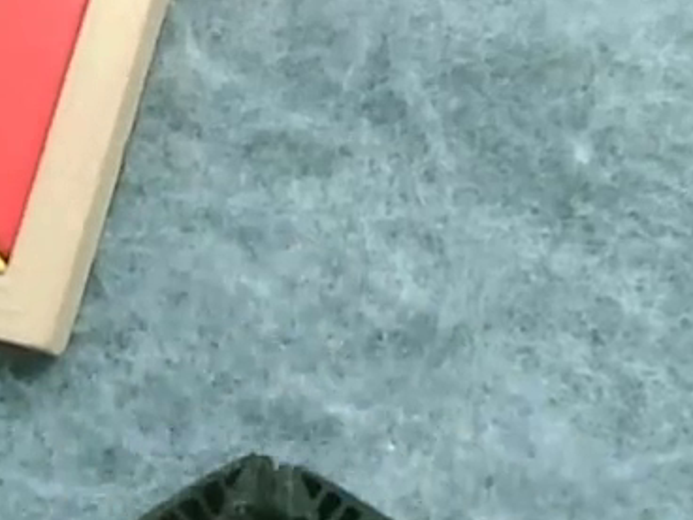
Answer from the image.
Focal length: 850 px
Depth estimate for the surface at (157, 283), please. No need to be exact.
Approx. 5 inches.
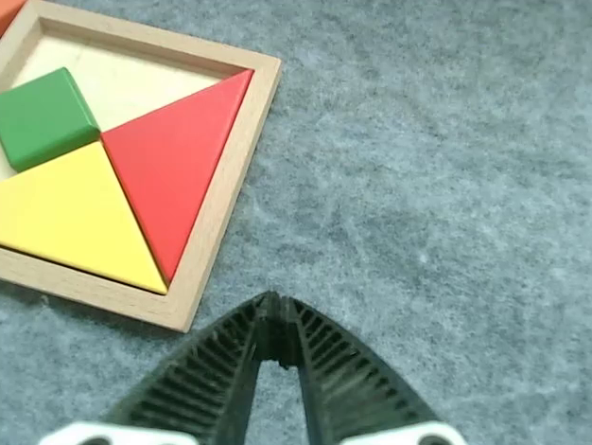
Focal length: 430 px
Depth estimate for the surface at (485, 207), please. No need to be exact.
Approx. 7 inches.
